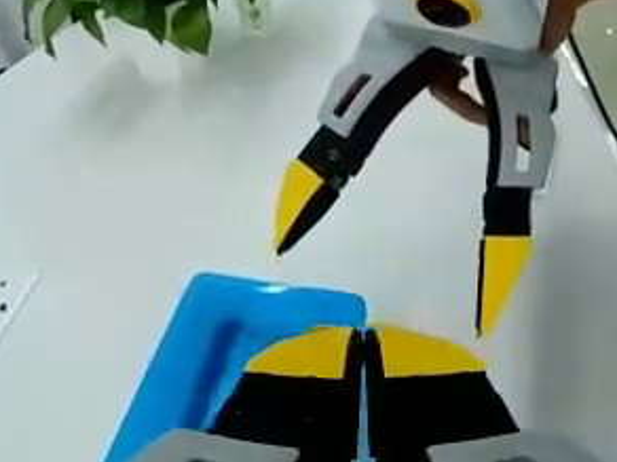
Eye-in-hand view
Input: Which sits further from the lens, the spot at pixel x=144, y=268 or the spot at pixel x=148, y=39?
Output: spot at pixel x=148, y=39
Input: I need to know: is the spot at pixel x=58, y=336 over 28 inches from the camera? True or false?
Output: false
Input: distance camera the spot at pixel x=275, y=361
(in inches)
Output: 3.8
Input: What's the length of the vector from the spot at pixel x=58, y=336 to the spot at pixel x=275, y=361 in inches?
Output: 13.2
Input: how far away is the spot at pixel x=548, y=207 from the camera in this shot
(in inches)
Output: 14.7
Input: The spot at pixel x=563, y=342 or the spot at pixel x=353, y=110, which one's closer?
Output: spot at pixel x=353, y=110
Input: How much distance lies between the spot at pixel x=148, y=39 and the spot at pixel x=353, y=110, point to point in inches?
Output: 31.3
